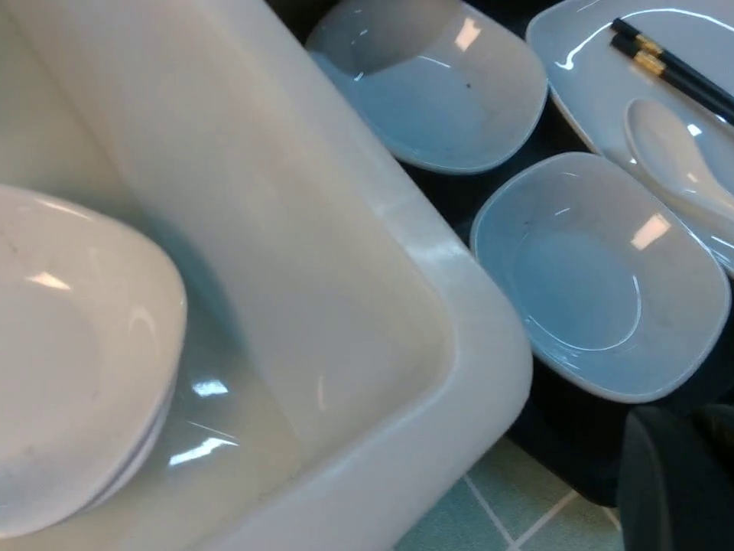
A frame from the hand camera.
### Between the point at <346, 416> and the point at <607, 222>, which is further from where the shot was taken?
the point at <607, 222>

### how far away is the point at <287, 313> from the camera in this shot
10.1 inches

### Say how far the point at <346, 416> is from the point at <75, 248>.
5.1 inches

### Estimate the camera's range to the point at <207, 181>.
10.3 inches

